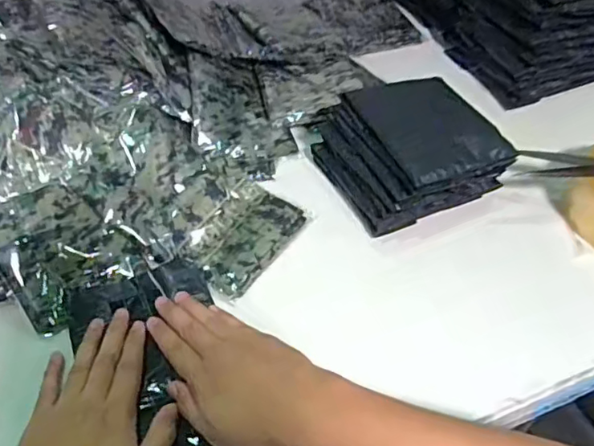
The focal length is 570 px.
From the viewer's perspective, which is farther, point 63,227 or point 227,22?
point 227,22

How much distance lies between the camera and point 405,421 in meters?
0.38

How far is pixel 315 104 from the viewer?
676 mm

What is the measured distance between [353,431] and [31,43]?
0.48 meters

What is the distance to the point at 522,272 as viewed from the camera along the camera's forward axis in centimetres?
58.7

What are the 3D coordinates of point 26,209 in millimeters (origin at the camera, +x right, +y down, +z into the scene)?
(-247, -12, 497)

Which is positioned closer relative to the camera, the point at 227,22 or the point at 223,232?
the point at 223,232

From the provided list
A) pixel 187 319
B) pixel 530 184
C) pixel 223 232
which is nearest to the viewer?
pixel 187 319

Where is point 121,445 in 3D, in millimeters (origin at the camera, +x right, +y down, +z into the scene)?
(-126, 160, 395)

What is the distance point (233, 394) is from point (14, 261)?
0.24 metres

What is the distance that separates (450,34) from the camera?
77.7 centimetres

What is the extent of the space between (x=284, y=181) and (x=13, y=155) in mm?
277

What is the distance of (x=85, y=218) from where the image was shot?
1.716ft

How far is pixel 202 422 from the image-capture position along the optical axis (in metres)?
0.42

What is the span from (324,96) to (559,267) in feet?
1.03

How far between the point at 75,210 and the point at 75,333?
0.381ft

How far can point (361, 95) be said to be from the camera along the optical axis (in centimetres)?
57.2

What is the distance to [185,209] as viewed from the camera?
562 millimetres

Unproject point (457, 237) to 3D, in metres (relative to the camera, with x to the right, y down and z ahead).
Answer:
(0.166, 0.016, 0.611)

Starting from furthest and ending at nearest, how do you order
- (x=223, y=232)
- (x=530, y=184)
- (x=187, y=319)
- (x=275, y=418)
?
(x=530, y=184) → (x=223, y=232) → (x=187, y=319) → (x=275, y=418)

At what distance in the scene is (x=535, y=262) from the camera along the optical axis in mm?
587

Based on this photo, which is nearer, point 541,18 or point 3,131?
point 3,131

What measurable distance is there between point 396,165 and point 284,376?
0.23 meters
